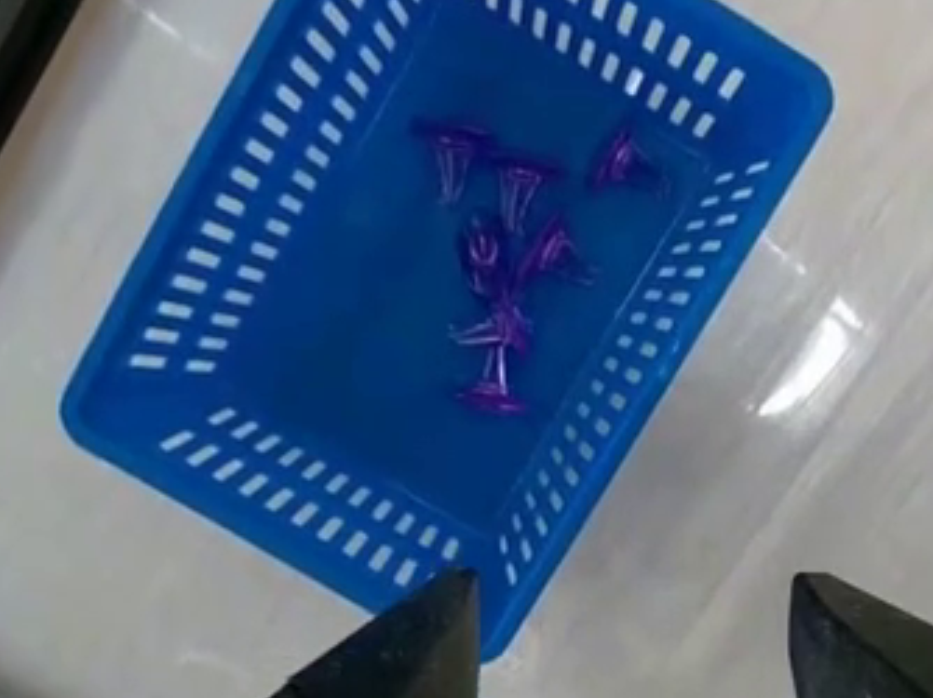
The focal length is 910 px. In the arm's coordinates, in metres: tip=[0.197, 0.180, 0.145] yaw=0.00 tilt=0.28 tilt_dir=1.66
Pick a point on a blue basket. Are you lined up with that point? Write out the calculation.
Blue basket: at (272, 372)
Going straight down, the gripper lands at: (607, 482)
Gap right in the picture ~ -0.092 m
Gap up in the picture ~ 0.032 m
Picture right, in the arm's axes = (cos(yaw), sin(yaw)) = (cos(0.00), sin(0.00)) = (1.000, 0.000)
Picture up, in the arm's axes = (-sin(yaw), cos(yaw)) = (0.000, 1.000)
Move = gap right * picture right + gap up * picture up = -0.092 * (1.000, 0.000) + 0.032 * (0.000, 1.000) = (-0.092, 0.032) m
Target = tip + move = (0.197, 0.180) + (-0.092, 0.032) = (0.105, 0.212) m
Distance to move = sqrt((-0.092)**2 + 0.032**2) = 0.097 m
Lined up (within 0.02 m)? 0.097 >= 0.02, so no
